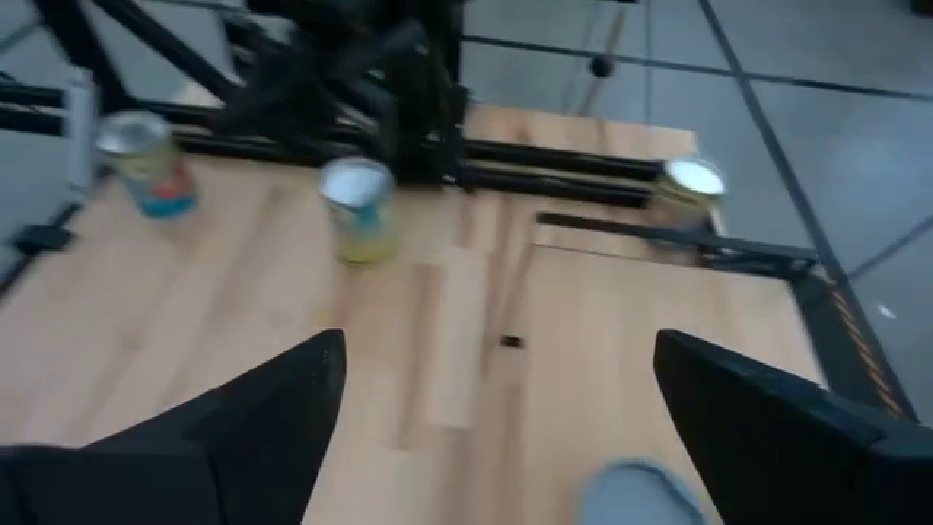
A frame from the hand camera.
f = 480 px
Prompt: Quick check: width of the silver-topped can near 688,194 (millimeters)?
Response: 63 mm.

